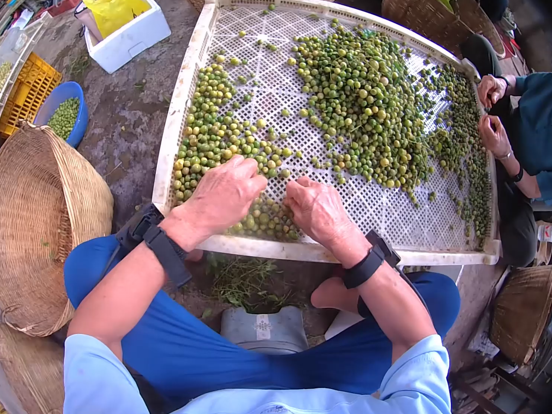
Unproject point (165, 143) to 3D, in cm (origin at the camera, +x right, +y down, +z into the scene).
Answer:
(-17.3, -10.3, 32.5)

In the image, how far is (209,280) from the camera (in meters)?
0.636

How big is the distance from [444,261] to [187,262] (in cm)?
66.2

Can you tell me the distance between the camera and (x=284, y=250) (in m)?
0.335

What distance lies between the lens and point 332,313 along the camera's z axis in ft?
2.194

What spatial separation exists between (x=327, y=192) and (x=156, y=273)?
239 mm

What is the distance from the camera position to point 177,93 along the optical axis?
1.083 feet

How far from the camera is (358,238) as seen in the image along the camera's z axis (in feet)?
0.984

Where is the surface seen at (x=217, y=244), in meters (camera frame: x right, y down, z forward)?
(-0.085, 0.055, 0.325)

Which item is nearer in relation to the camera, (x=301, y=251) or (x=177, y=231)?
(x=177, y=231)

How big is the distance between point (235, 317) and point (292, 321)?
0.159 m

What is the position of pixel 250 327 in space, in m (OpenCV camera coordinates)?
(-0.057, 0.301, 0.515)

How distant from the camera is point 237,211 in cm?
27.2

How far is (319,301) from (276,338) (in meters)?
0.182

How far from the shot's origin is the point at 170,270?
0.754 feet

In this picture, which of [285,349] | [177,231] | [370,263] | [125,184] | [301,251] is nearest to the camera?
[177,231]

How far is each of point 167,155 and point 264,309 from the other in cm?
52.5

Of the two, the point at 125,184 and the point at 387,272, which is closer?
the point at 387,272

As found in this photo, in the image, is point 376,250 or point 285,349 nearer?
point 376,250

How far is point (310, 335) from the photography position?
2.188ft

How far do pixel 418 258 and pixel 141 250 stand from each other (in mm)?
441

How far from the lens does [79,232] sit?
324 mm

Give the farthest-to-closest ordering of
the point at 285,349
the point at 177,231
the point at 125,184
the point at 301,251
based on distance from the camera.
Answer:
the point at 125,184, the point at 285,349, the point at 301,251, the point at 177,231
